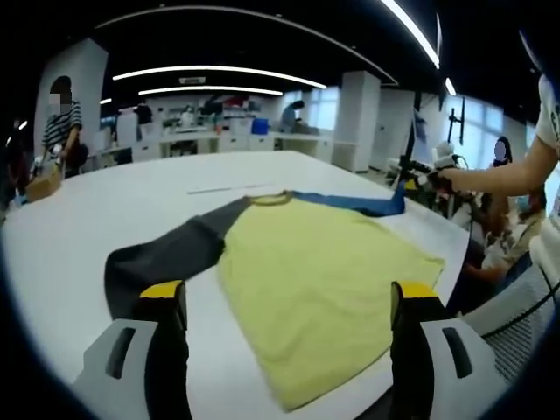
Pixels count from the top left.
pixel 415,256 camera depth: 296 mm
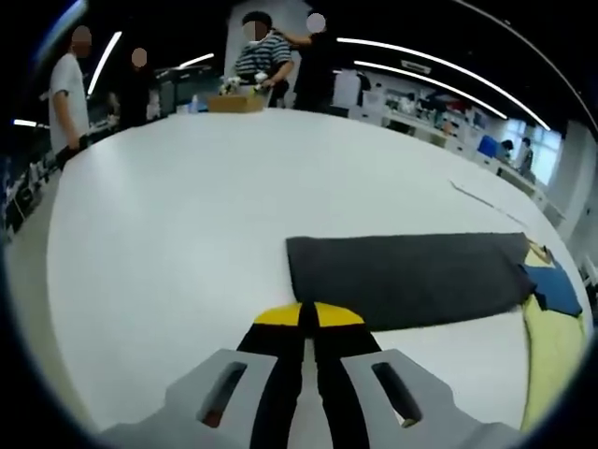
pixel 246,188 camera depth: 247 mm
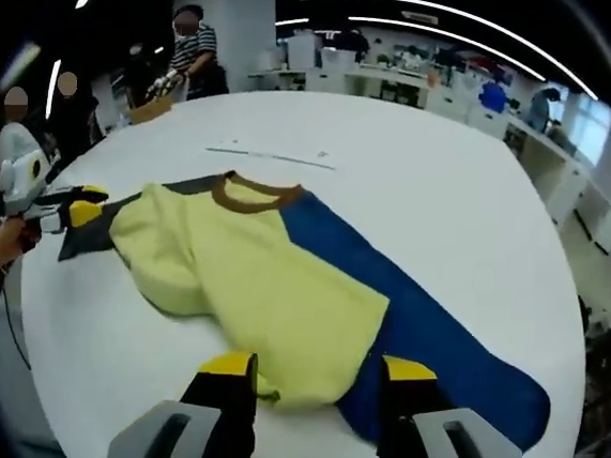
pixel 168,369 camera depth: 136 mm
